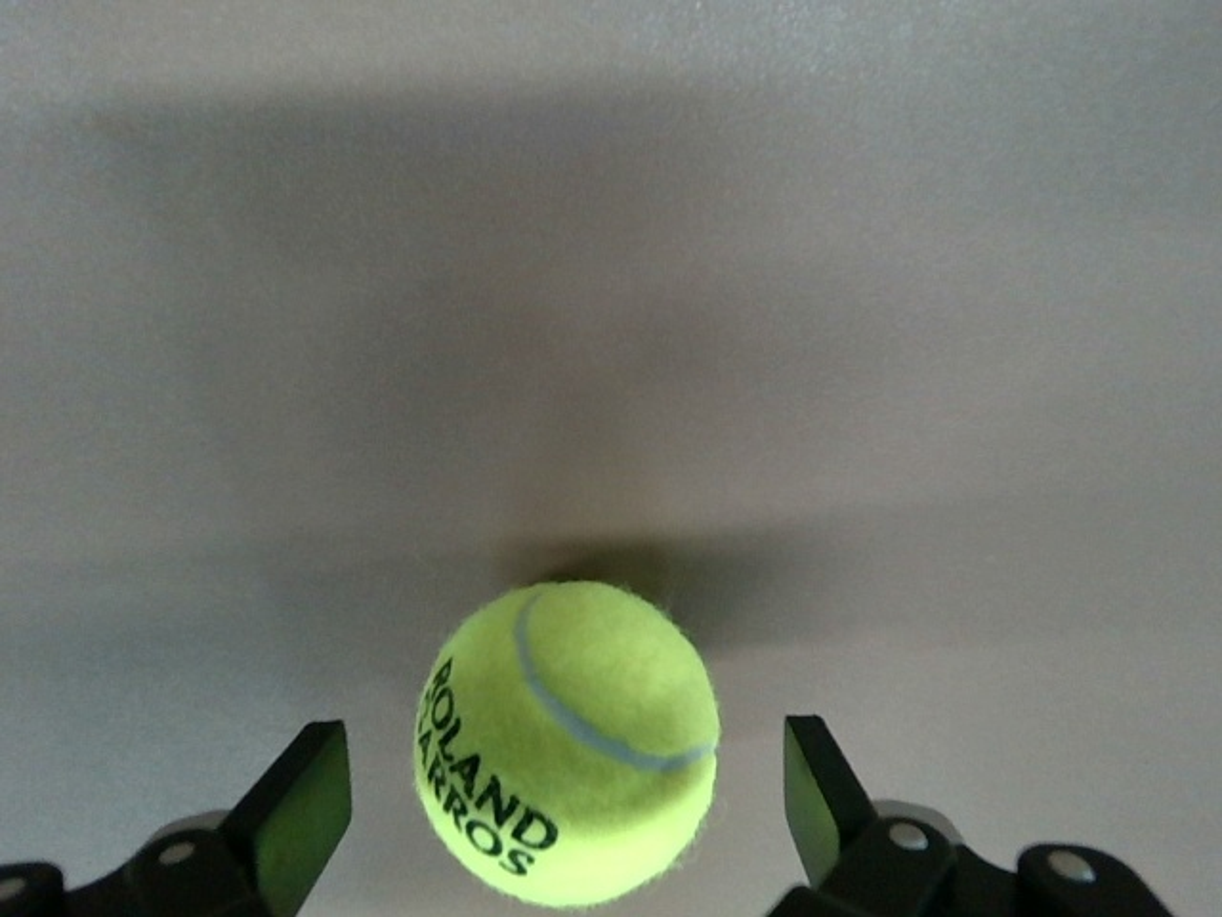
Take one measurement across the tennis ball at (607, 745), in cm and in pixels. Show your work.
Physical span: about 6.2 cm
Endpoints: (415, 745), (715, 745)
Span in pixels = 715 - 415 = 300 px
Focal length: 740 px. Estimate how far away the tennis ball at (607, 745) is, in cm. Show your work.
Distance = focal length * physical span / span in pixels = 740 * 6.2 / 300 = 15.3 cm
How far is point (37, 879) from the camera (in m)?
0.097
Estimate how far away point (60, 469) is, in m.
0.173
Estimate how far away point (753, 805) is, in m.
0.222
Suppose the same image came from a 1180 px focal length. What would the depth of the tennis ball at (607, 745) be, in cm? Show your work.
Distance = focal length * physical span / span in pixels = 1180 * 6.2 / 300 = 24.4 cm
